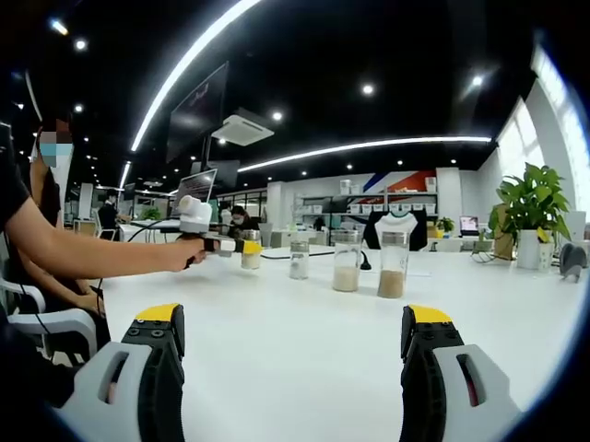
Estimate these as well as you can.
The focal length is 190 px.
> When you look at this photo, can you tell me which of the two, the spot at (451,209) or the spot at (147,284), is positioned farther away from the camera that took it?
spot at (451,209)
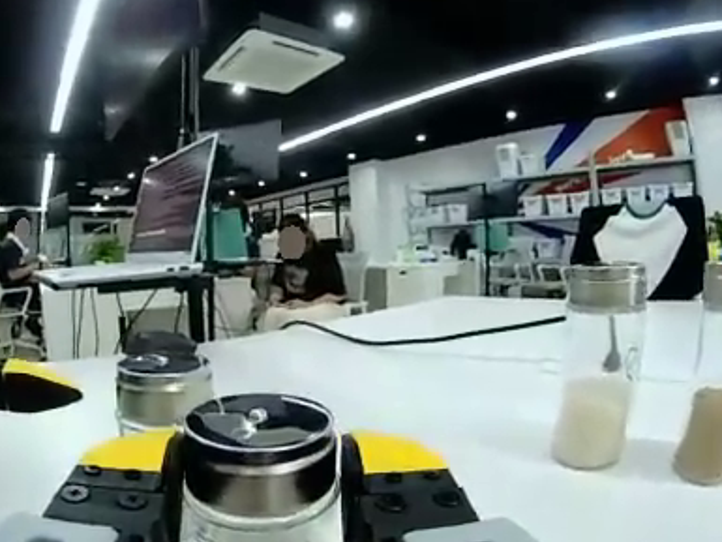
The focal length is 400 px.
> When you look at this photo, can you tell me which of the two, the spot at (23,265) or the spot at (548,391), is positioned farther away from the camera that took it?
spot at (23,265)
